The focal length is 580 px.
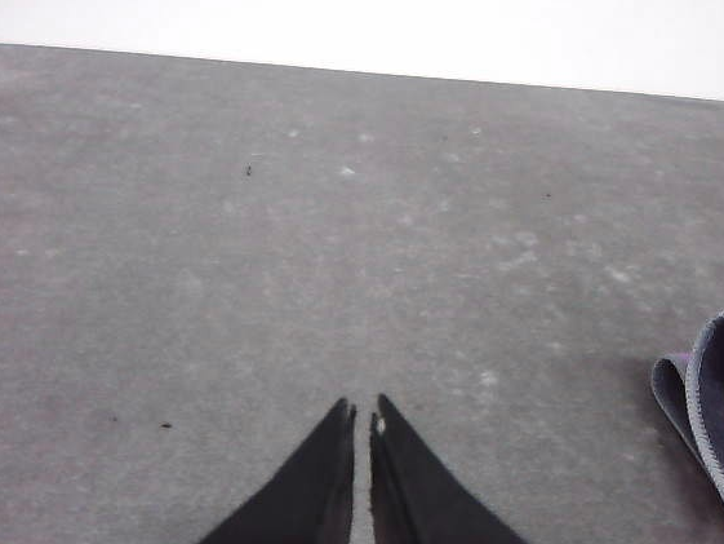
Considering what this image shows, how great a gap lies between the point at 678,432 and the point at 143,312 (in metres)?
0.27

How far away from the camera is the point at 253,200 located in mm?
420

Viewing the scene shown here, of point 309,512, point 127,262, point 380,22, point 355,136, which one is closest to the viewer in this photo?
point 309,512

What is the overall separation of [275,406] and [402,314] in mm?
96

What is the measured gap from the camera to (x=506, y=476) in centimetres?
24.7

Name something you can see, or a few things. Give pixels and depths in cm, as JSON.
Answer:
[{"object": "clothes", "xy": [719, 399], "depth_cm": 26.4}]

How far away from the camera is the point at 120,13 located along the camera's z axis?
66.6cm

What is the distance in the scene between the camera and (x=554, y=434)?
10.55 inches

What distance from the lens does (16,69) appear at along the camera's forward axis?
59.8 centimetres

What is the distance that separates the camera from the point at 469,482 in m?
0.24

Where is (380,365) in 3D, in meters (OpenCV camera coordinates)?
(0.009, 0.047, 0.294)

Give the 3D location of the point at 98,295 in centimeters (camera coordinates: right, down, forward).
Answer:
(-14.2, 1.3, 31.8)

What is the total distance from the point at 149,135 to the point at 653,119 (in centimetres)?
53.0

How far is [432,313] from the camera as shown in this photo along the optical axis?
0.33 m

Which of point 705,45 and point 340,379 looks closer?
point 340,379

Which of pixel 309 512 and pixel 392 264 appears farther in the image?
pixel 392 264

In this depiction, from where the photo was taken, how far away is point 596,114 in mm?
651

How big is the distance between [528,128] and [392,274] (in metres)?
0.31
